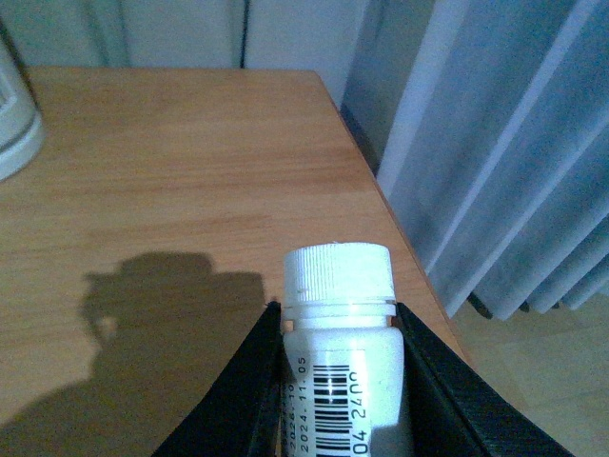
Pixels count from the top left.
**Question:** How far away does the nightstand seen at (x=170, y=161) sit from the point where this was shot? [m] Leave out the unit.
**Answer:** 0.292

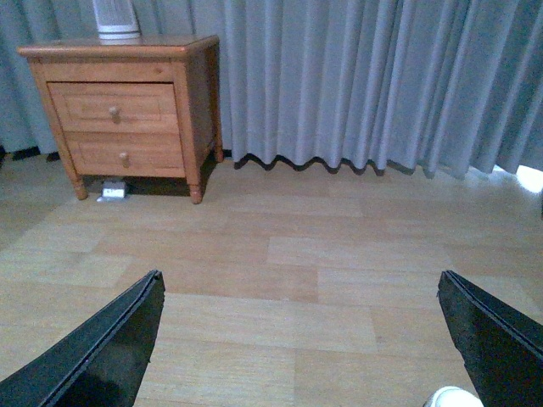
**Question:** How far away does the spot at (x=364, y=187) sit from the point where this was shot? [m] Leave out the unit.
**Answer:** 1.298

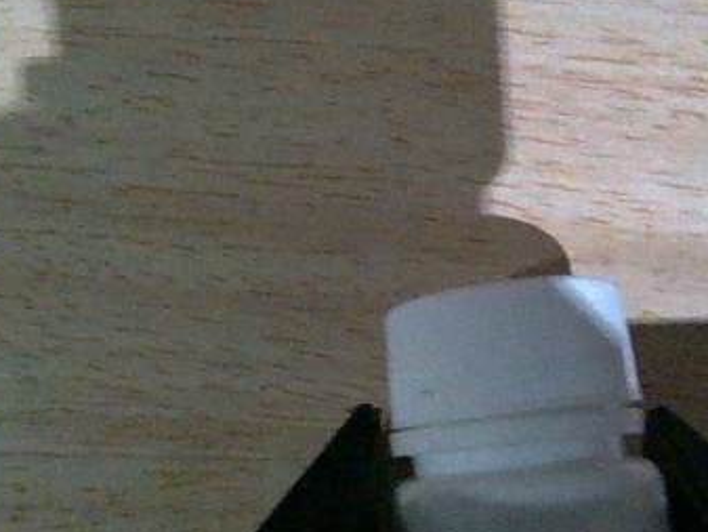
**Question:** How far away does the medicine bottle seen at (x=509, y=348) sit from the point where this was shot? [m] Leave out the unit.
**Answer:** 0.081

